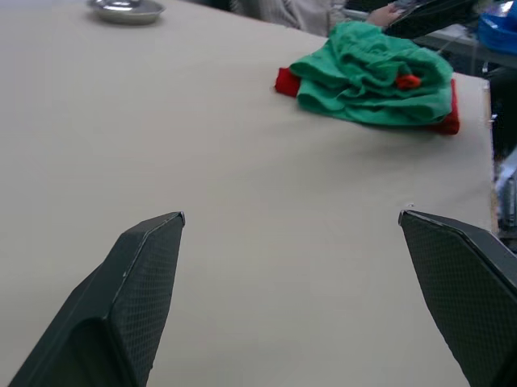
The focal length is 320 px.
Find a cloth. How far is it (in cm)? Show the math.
Location: (349, 76)
Edge pixels: (295, 62), (449, 85)
Size in pixels = sqrt((449 - 295)^2 + (85 - 62)^2) = 156 px
Actual size: about 18.9 cm
Depth = focal length * actual size / size in pixels = 320 * 18.9 / 156 = 38.8 cm
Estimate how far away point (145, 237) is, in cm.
7.3
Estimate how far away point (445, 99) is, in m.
0.363
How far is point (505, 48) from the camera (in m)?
0.986
